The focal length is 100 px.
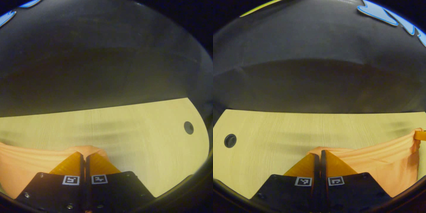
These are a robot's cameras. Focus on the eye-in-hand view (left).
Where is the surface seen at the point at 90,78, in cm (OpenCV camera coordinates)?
(-3.8, -7.7, 22.2)

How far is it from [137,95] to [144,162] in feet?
0.732

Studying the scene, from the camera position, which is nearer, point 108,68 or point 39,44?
point 39,44

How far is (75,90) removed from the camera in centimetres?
24.3

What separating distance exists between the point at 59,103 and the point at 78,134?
126 millimetres

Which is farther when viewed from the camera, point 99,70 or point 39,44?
point 99,70

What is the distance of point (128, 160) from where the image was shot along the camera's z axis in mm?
192

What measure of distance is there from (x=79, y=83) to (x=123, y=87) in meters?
0.123

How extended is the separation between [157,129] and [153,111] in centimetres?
7.8

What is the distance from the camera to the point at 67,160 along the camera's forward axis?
9.5cm

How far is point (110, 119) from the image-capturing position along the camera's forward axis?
288mm

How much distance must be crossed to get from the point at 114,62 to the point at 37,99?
0.256m

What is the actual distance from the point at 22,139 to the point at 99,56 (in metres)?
0.365

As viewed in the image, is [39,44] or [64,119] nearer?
[39,44]

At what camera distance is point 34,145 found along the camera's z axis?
201mm

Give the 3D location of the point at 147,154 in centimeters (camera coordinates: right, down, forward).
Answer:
(11.4, 13.6, 20.1)

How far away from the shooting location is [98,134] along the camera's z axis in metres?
0.249

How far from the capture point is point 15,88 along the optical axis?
17.9cm

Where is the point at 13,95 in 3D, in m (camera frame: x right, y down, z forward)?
(-0.297, -0.046, 0.196)

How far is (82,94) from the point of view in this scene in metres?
0.259

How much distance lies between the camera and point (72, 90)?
24.2 cm
